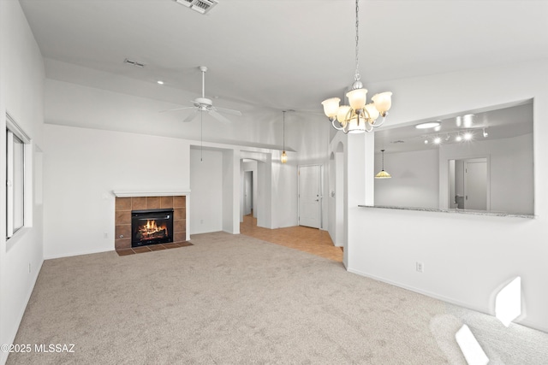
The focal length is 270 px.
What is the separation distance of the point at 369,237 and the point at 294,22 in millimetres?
3106

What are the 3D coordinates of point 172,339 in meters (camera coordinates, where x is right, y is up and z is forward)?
(-0.91, -1.41, 2.42)

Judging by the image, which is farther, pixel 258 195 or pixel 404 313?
pixel 258 195

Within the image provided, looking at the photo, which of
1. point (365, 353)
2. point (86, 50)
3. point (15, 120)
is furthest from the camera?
point (86, 50)

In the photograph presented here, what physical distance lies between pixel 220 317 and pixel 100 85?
523cm

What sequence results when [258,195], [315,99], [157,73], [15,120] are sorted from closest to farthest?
1. [15,120]
2. [157,73]
3. [315,99]
4. [258,195]

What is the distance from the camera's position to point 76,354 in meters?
2.21

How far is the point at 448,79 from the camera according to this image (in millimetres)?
3326

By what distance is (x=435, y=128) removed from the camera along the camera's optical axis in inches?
204

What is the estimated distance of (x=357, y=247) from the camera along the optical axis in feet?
14.0

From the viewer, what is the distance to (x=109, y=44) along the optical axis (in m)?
3.60

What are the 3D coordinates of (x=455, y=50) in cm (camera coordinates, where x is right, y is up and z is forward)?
(195, 142, 291)

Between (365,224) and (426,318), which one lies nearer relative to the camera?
(426,318)

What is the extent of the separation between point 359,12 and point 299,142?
623 cm

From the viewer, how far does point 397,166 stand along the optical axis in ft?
28.5

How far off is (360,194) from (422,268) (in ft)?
4.41

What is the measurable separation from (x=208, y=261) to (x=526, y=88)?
16.1 feet

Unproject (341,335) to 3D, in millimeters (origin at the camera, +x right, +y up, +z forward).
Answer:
(619, -1412, 2484)

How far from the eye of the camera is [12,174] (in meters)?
2.83

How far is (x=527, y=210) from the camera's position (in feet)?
19.0

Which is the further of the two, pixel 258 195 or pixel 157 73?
pixel 258 195

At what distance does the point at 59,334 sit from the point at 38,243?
8.96 ft

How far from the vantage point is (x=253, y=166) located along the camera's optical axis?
10.6 meters
